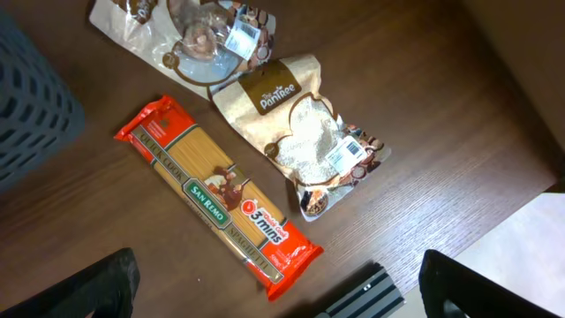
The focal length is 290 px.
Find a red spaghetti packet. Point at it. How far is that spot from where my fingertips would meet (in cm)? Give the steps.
Where the fingertips would meet: at (279, 264), depth ≈ 9.5 cm
Red spaghetti packet: at (236, 210), depth ≈ 38.2 cm
Forward = object depth - fingertip depth = 38.2 - 9.5 = 28.7 cm
Right of the fingertips ≈ -5.8 cm
Down from the fingertips ≈ 3.4 cm
Total distance = √(forward² + right² + down²) = √(28.7² + (-5.8)² + 3.4²) = 29.5 cm
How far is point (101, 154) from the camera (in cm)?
40.6
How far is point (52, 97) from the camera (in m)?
0.32
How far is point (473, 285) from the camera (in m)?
0.07
